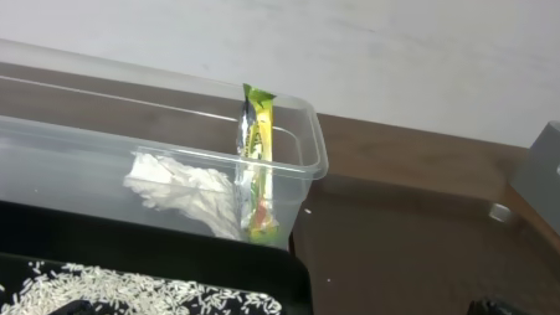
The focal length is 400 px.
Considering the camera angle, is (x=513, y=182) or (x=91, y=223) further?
(x=513, y=182)

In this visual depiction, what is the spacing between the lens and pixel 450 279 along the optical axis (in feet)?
1.206

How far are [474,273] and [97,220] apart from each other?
341mm

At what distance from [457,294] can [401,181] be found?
0.185m

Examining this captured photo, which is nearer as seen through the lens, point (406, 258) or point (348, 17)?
point (406, 258)

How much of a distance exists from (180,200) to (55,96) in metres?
0.180

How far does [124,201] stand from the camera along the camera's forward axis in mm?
281

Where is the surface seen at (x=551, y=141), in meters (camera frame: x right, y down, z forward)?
(0.360, -0.020, 0.529)

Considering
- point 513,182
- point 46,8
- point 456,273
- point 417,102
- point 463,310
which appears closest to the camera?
point 463,310

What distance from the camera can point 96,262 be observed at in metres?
0.286

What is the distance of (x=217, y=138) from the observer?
39.4 cm

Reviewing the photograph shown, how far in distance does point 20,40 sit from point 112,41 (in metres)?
0.115

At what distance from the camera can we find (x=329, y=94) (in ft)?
2.055

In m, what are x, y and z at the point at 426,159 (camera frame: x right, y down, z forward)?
(0.213, 0.003, 0.586)

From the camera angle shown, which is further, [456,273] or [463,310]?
[456,273]

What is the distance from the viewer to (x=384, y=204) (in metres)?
0.450

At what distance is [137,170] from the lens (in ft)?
0.879

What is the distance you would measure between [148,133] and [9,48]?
13.3 cm

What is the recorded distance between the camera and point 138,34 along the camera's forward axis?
0.545 m

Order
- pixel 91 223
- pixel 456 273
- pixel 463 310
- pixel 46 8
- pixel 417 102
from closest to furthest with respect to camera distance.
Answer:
pixel 91 223 → pixel 463 310 → pixel 456 273 → pixel 46 8 → pixel 417 102

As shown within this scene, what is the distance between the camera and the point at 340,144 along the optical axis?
0.560 meters

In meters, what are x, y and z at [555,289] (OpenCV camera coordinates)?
(0.273, 0.131, 0.388)

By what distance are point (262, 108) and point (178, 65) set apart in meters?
0.281
